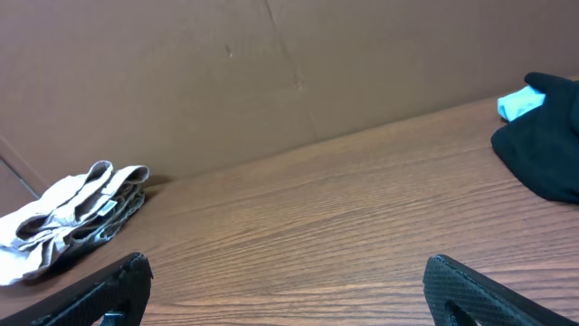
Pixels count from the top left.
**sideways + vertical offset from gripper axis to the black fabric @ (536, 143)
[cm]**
It's 30.1 cm right and 5.5 cm down in the gripper's frame.

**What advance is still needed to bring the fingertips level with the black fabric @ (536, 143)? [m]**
Something like 0.261 m.

